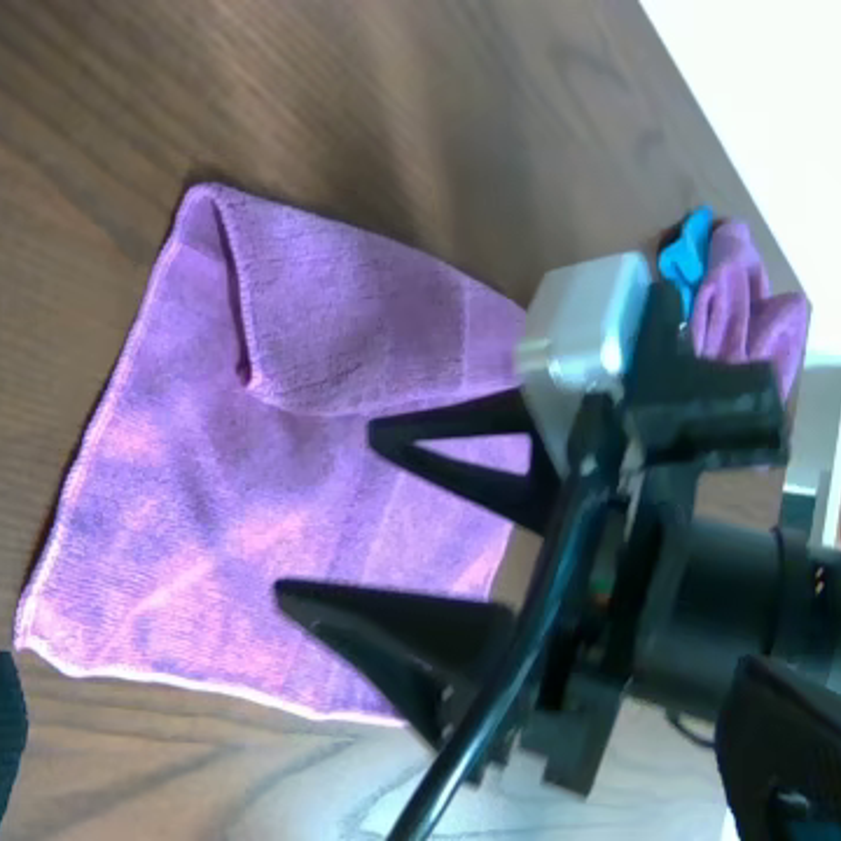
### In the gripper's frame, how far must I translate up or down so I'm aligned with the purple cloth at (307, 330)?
down 41 millimetres

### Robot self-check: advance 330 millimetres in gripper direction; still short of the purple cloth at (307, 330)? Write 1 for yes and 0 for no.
0

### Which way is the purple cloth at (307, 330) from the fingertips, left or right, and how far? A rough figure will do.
left 25 millimetres

